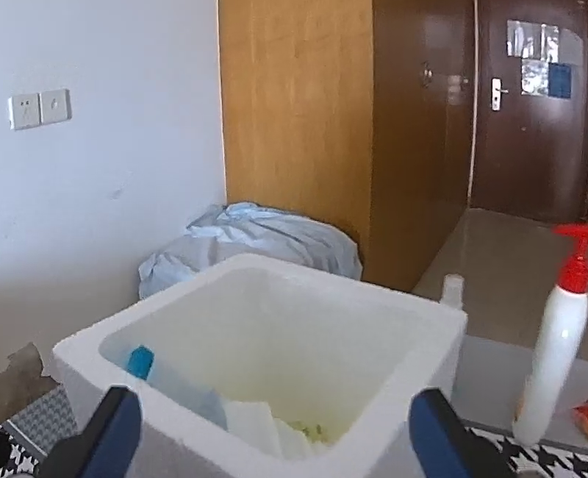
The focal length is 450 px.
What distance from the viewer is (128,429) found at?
0.103 meters

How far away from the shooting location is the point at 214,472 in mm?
151

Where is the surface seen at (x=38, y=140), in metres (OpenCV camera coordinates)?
(-0.655, -0.267, 1.015)

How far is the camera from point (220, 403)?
0.297 m

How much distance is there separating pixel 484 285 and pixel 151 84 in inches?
76.77

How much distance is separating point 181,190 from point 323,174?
487 millimetres

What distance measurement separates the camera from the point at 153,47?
4.230ft

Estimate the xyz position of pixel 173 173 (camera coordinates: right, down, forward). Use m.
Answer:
(-0.405, -0.225, 1.473)

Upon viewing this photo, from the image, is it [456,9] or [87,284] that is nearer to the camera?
[87,284]

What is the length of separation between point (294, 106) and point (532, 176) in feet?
8.949

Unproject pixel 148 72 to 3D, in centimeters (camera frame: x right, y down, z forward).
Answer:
(-44.8, -52.8, 129.3)

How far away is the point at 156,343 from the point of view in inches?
10.31

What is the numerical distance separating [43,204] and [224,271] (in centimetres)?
97.1

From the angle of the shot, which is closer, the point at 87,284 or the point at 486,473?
the point at 486,473

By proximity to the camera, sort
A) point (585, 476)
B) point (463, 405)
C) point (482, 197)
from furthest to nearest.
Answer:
point (482, 197) → point (463, 405) → point (585, 476)

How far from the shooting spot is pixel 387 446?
16.1 cm

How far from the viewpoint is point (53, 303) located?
113.0cm

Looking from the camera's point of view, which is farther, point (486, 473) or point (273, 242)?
point (273, 242)

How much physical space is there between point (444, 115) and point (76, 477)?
8.338 ft

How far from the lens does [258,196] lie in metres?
1.690

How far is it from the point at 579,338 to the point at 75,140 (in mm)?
1213

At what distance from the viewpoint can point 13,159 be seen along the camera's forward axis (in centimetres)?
95.9

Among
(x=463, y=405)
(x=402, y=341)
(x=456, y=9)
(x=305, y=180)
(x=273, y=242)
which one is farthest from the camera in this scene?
(x=456, y=9)
